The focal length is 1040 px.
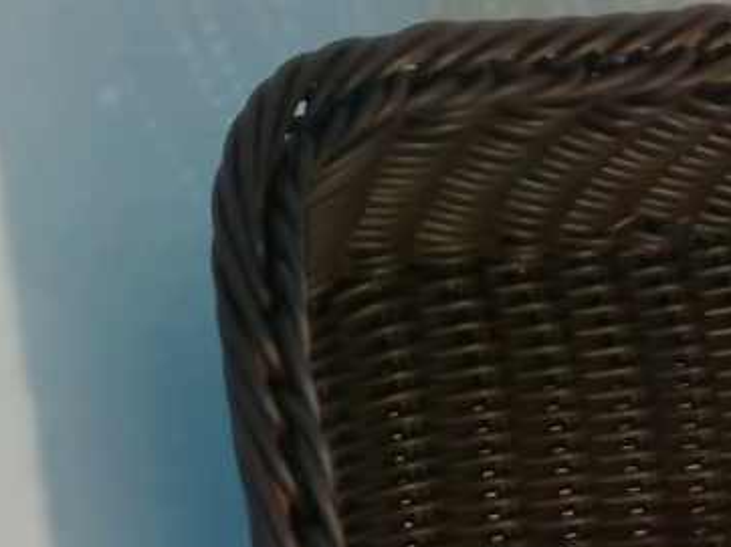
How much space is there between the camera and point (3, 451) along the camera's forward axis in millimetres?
192

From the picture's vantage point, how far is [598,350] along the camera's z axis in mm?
230

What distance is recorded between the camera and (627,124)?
18.7 cm

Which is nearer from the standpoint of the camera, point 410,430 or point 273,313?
point 273,313

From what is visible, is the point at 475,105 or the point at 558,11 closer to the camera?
the point at 475,105

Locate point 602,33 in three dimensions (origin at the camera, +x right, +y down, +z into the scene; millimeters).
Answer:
(37, -38, 167)

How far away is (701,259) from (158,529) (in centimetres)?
13.2

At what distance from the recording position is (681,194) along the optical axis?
0.220 metres

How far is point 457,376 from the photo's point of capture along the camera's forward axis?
0.218 metres

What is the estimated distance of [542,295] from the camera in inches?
8.89

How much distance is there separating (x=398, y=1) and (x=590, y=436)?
10.3cm

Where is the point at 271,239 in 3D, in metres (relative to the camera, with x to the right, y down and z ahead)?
(-0.013, -0.005, 0.149)

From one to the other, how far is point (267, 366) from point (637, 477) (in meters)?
0.116

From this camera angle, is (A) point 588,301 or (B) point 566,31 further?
(A) point 588,301

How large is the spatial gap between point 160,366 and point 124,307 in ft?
0.044

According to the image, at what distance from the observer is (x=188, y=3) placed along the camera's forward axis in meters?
0.209

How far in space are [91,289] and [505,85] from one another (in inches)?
3.47

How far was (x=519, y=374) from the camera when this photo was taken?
0.224m

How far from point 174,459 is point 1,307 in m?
0.044

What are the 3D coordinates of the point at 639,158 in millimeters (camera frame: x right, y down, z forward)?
(52, -22, 201)

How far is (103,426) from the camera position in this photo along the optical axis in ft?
0.654
